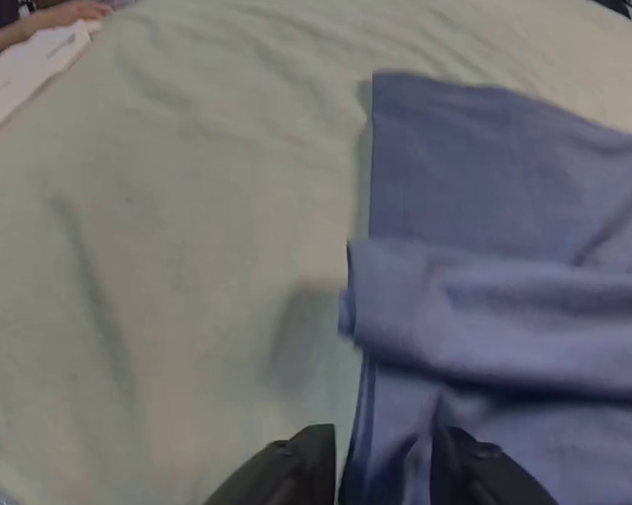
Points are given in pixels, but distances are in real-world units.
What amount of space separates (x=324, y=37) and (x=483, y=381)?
1.060 feet

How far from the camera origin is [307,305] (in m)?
0.158

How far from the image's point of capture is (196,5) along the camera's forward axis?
397 millimetres

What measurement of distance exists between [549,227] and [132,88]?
1.153ft

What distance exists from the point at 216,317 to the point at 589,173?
10.41 inches

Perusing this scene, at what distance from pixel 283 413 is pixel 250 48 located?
0.309 m

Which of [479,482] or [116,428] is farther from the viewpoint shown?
[116,428]

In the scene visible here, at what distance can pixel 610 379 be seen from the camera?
0.387ft

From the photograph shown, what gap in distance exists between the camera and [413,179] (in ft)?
0.641

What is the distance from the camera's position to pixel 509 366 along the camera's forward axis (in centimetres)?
12.5

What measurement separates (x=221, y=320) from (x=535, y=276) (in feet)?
0.487

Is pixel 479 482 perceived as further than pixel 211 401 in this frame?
No

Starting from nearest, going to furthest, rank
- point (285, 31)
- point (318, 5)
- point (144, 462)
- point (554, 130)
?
1. point (144, 462)
2. point (554, 130)
3. point (285, 31)
4. point (318, 5)

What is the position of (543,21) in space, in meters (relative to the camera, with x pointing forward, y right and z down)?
(0.384, 0.323, -0.373)

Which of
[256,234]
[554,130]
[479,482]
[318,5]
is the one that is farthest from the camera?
[318,5]

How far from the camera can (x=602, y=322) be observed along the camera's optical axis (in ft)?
0.448

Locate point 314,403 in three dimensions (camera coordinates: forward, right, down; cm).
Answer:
(13.5, -0.2, 6.2)

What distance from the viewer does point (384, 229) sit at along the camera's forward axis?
0.177 m

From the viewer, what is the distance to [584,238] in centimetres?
16.6

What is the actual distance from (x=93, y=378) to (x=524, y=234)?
0.240 meters

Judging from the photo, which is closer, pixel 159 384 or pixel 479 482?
pixel 479 482

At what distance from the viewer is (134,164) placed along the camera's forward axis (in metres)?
0.218

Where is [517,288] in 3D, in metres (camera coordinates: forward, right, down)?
(0.140, 0.092, 0.015)
